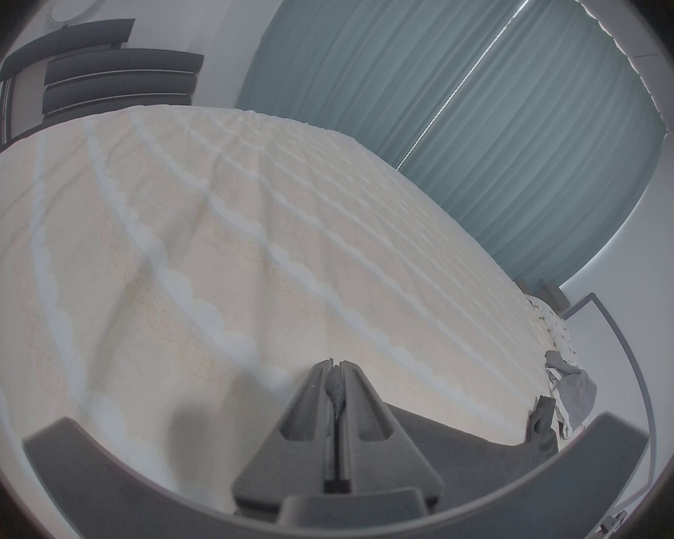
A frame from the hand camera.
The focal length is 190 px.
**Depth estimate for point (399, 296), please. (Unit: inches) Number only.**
8.4

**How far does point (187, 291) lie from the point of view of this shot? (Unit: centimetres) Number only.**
10.1

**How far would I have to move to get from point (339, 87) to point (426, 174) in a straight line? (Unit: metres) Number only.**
0.913

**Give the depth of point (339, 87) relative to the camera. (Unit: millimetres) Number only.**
1100

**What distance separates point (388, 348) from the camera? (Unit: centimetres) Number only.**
15.8

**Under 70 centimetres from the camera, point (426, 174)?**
No.

